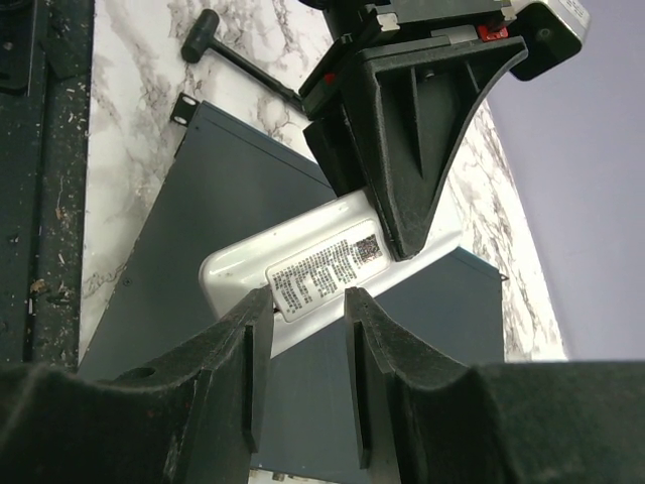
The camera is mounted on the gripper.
Input: How much distance lies between the surface at (22, 53) and the surface at (244, 197), point to point? No need to be exact.
Output: 0.22 m
Input: Find the real distance, not the image one, between the surface at (419, 317) and the surface at (543, 220). No need to be exact.
Output: 0.43 m
Input: From the camera, how far is the surface at (543, 220)? No need to be exact.
Output: 0.72 m
Input: What depth does the camera see the surface at (182, 361) at? No need to be exact.
Output: 0.08 m
Input: farther from camera: the surface at (301, 447) or the surface at (56, 51)?
Output: the surface at (56, 51)
